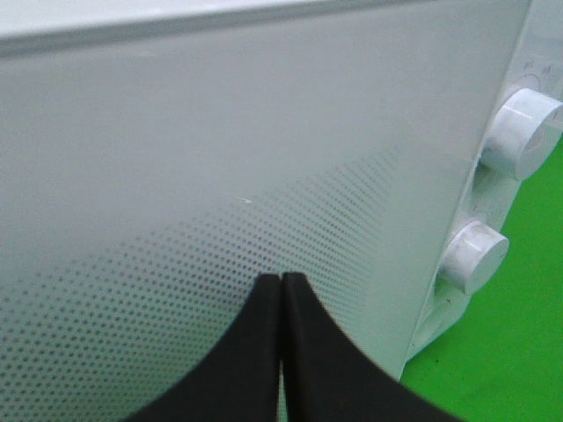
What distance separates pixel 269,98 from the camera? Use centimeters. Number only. 10.8
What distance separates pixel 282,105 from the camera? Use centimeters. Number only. 11.1
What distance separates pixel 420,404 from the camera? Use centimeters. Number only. 6.2
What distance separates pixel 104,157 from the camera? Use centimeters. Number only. 8.8
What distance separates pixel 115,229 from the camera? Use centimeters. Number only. 9.6
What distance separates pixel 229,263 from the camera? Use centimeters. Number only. 12.1
